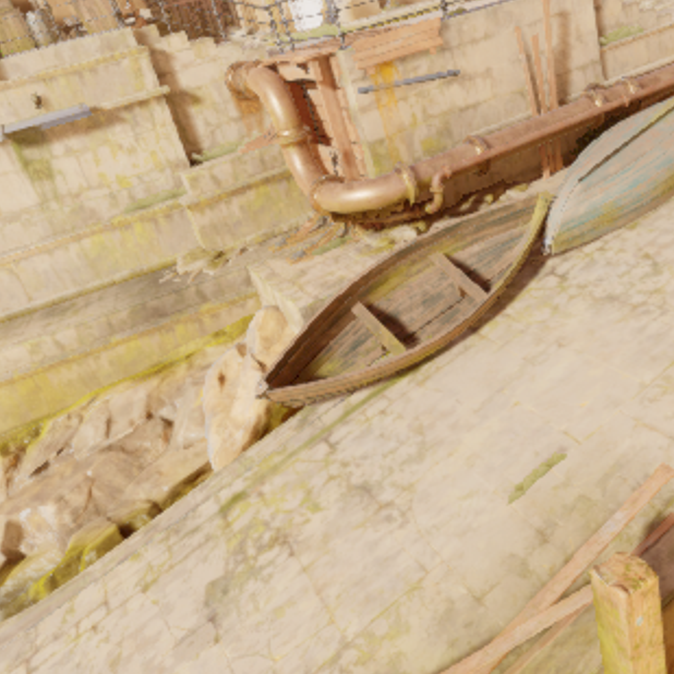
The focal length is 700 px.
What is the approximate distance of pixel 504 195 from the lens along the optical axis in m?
12.7

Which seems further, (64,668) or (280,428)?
(280,428)

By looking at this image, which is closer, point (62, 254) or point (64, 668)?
point (64, 668)

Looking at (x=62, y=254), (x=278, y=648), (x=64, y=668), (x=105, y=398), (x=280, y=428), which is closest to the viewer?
(x=278, y=648)

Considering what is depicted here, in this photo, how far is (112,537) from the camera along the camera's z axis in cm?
1143

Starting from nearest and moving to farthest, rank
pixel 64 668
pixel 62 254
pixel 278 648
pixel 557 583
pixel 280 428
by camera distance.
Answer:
pixel 557 583, pixel 278 648, pixel 64 668, pixel 280 428, pixel 62 254

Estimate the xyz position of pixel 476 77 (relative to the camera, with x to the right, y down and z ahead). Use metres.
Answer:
(2.56, -4.75, 12.08)

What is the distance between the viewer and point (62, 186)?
13918 millimetres

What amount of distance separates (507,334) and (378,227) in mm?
3674

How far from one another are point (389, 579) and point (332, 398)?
11.5ft

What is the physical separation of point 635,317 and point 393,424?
3.61 metres

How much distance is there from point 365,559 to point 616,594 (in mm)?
3386

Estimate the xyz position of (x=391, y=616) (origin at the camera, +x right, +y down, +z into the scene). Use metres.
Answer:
(0.60, 2.78, 7.37)

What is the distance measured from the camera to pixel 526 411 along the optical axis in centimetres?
871

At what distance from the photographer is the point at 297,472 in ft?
32.2

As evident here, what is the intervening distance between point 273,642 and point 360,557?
1223 mm

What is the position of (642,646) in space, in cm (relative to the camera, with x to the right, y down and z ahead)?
(240, 239, 547)

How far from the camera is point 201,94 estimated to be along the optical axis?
553 inches

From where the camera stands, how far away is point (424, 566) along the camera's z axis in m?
7.63

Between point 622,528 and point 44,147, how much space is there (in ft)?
39.5

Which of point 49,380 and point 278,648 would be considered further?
point 49,380

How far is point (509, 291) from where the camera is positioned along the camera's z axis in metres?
11.0

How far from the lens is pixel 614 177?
34.9 feet
